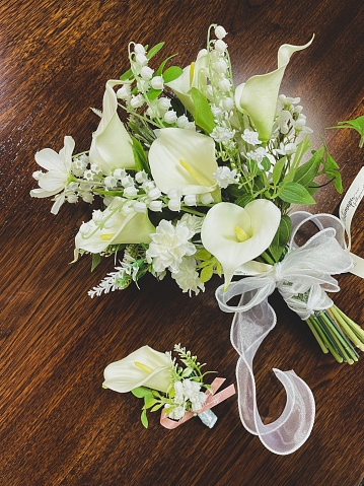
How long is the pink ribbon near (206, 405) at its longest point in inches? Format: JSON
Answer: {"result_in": 3.0}
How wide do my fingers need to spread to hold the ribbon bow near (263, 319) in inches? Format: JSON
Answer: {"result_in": 4.0}
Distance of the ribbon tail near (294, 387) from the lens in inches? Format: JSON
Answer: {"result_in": 24.1}
